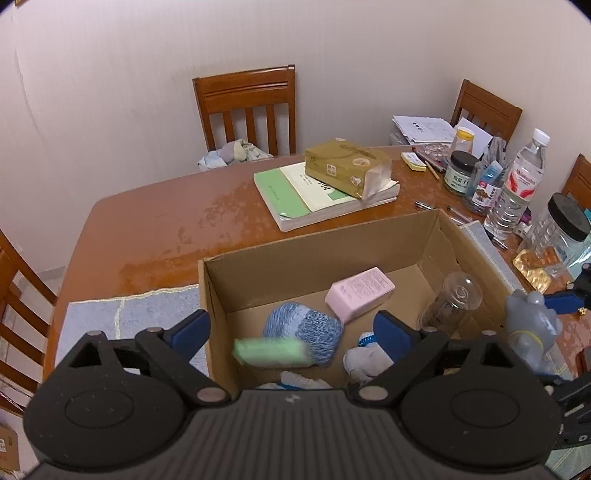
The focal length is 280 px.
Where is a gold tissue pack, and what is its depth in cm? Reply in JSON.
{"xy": [347, 166], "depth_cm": 42.3}
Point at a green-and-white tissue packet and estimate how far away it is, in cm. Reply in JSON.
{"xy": [272, 353], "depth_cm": 24.6}
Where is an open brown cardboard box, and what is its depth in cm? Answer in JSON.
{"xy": [369, 236], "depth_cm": 30.2}
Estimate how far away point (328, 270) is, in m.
0.323
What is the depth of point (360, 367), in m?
0.253
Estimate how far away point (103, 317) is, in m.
0.322
